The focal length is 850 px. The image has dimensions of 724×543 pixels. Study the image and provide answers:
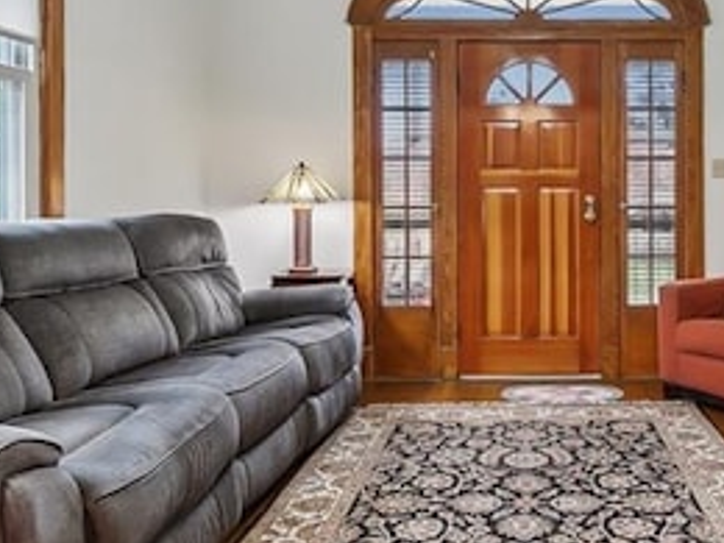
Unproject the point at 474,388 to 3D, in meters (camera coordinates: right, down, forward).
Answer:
(0.68, 0.67, 4.96)

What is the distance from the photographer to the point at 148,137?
462cm

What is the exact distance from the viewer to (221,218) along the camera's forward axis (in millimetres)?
5356

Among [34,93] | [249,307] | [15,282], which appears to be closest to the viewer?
[15,282]

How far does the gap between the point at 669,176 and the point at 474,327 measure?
1.50 meters

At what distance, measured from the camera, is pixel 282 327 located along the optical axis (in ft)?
13.6

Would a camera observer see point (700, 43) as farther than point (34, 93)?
Yes

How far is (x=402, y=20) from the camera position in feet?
16.7

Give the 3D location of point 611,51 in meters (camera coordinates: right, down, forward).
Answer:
(1.50, -1.33, 4.87)

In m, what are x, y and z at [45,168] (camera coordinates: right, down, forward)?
(-1.23, -0.43, 3.75)

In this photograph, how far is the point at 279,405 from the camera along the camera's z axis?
3.17 m

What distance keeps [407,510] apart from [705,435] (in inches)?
59.6

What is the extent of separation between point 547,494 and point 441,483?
0.42m

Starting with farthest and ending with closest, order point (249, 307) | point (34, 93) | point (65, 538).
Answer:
point (249, 307) → point (34, 93) → point (65, 538)

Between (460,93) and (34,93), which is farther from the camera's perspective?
(460,93)

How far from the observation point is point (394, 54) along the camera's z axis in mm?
5148

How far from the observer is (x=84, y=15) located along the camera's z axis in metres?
4.01

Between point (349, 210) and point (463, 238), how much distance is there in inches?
27.7

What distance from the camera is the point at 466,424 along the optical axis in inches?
160

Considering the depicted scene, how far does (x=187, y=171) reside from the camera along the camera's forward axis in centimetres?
509

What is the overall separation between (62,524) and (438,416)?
8.34 ft

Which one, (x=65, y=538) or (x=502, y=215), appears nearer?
(x=65, y=538)

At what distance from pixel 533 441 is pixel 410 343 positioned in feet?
5.36
